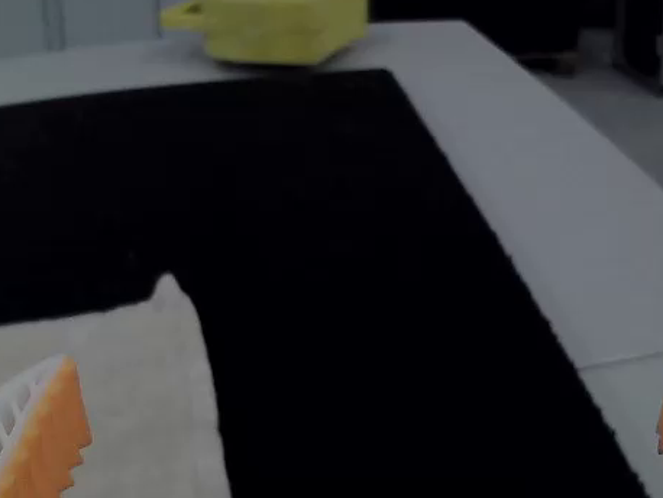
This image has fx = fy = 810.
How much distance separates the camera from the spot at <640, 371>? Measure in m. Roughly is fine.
About 0.43 m.
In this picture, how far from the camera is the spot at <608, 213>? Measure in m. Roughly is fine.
About 0.61 m.
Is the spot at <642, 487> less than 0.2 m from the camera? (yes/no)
No.
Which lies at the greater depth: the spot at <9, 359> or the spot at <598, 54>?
The spot at <598, 54>.
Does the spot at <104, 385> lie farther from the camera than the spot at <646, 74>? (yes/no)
No.
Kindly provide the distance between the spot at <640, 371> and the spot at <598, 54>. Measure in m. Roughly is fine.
About 3.65 m.
